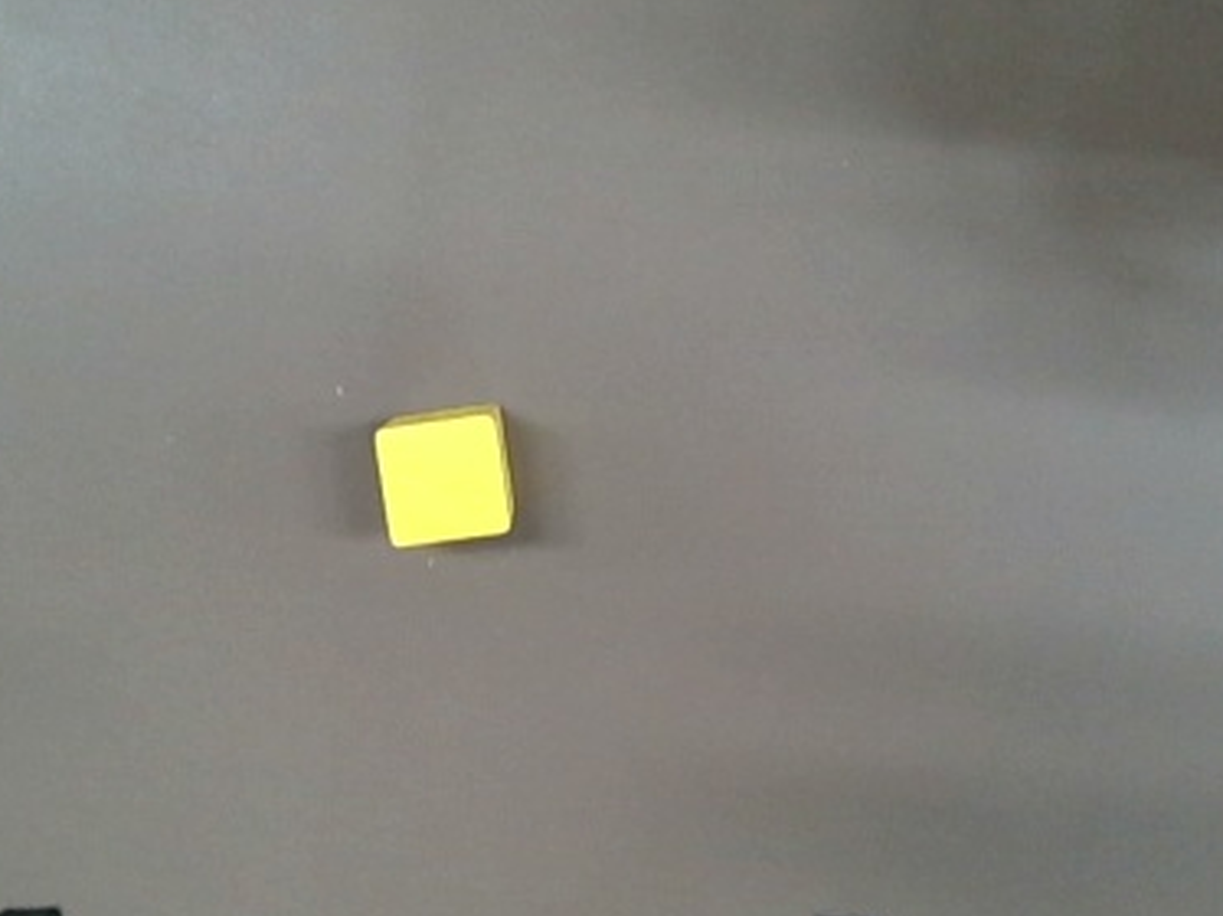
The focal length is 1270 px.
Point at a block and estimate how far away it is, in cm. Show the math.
Pixel: (449, 482)
Opposite edges: (438, 409), (453, 546)
Size in the image = √((453 - 438)² + (546 - 409)²) = 138 px
Physical size ≈ 5.6 cm
Distance = focal length · physical size / size in the image = 1270 · 5.6 / 138 = 51.5 cm
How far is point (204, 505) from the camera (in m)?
0.566
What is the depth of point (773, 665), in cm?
57.2
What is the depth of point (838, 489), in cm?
55.9
